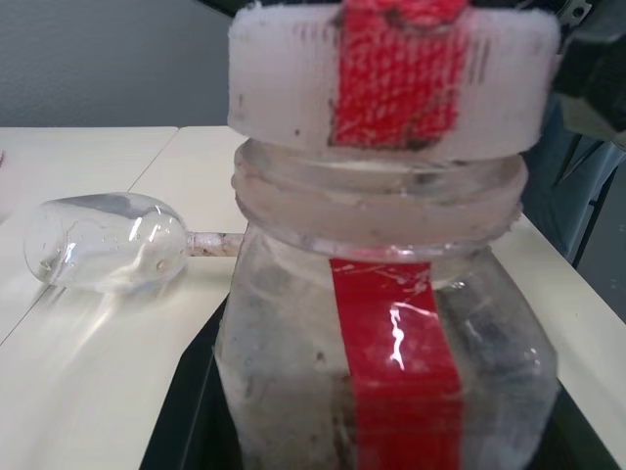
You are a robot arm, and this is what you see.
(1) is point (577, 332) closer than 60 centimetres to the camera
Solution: Yes.
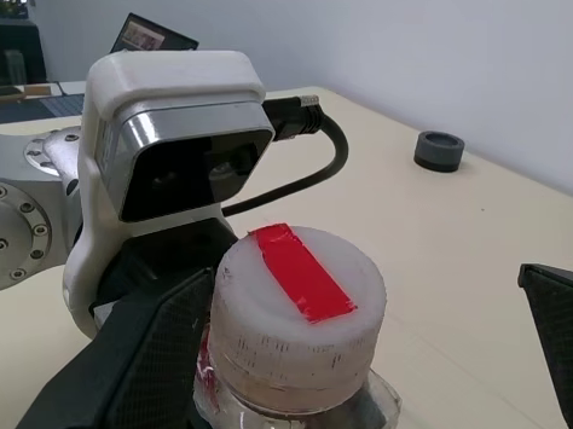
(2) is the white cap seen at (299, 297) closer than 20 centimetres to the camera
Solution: Yes.
